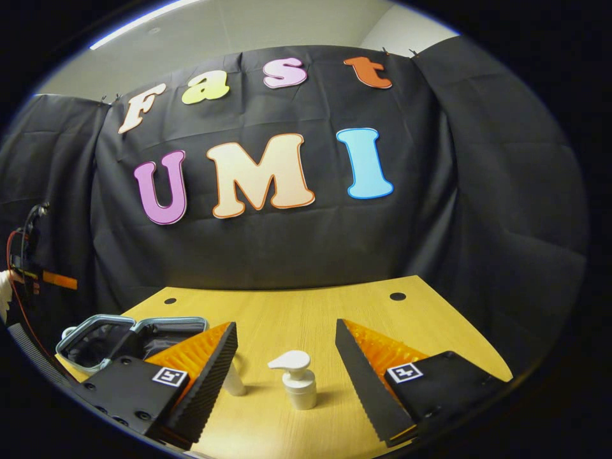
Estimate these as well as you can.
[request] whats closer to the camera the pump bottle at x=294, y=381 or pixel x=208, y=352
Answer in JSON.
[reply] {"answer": "pixel x=208, y=352"}
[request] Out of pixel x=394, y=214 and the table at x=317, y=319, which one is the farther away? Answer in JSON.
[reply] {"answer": "pixel x=394, y=214"}
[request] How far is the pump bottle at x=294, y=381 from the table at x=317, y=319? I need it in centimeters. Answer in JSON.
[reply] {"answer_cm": 39.1}
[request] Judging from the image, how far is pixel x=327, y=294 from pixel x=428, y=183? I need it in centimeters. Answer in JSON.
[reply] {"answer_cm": 64.4}
